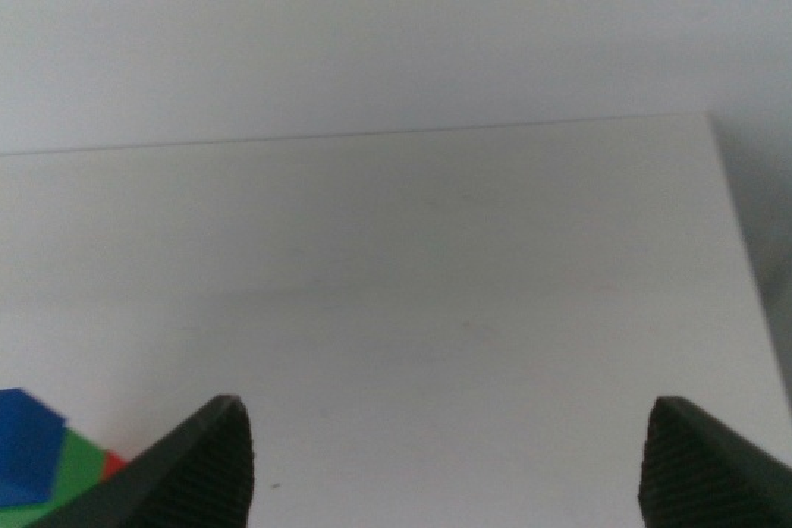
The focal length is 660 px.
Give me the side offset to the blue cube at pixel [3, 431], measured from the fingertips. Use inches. 8.9 in left
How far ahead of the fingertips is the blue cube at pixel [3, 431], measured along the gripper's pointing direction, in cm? Around 20.1 cm
